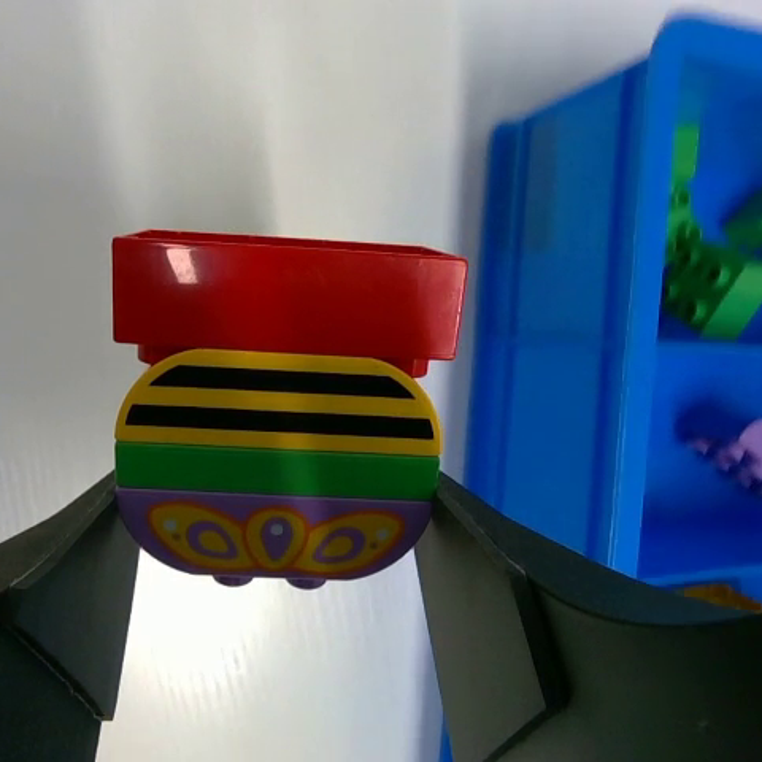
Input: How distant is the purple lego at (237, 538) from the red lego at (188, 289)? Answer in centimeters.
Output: 4.9 cm
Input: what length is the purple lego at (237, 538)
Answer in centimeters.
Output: 5.5 cm
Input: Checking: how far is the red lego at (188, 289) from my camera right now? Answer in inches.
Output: 4.3 in
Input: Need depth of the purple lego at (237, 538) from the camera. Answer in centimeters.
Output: 12.3 cm
